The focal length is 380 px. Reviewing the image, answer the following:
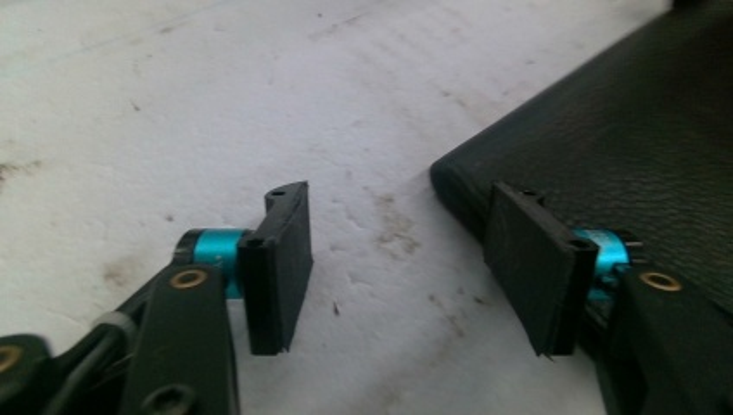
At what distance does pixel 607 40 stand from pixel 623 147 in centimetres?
8.4

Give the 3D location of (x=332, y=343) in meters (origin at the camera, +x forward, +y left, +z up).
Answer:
(0.098, 0.009, -0.035)

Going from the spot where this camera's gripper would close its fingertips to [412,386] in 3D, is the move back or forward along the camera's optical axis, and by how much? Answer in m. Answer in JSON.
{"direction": "back", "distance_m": 0.018}

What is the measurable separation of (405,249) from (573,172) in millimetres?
59

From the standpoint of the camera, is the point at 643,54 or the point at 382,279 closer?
the point at 382,279

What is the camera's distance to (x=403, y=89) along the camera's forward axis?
0.482 feet

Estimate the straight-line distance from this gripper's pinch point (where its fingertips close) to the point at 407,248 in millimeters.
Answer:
5

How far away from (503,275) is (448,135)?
63mm

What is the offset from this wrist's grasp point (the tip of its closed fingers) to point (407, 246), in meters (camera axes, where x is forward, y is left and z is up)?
(0.000, -0.003, -0.004)

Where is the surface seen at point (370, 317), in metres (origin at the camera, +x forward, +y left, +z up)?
(0.102, -0.001, -0.030)

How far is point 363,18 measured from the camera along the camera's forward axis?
0.544ft

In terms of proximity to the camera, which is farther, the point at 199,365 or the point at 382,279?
the point at 382,279

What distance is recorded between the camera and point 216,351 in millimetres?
50

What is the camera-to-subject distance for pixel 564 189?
11.2cm

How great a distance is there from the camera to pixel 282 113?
13.3cm

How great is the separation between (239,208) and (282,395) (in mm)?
54

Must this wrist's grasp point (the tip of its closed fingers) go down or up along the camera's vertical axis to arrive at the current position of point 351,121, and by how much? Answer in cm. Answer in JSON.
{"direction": "up", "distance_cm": 3.8}

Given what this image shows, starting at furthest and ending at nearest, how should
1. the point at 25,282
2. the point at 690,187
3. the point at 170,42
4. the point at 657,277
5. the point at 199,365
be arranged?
the point at 170,42, the point at 690,187, the point at 25,282, the point at 657,277, the point at 199,365

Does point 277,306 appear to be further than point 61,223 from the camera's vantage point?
No

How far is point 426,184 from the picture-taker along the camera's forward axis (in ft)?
0.409

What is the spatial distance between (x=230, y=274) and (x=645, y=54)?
0.201m

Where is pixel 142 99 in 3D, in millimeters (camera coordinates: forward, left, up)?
(129, 78, 38)

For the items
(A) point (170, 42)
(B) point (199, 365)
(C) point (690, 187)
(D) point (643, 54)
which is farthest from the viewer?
(D) point (643, 54)

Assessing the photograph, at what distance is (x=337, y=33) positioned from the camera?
0.520 feet

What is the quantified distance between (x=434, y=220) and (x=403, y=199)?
12 millimetres

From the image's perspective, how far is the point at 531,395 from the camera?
9.7 cm

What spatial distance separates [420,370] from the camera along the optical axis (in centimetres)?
9.7
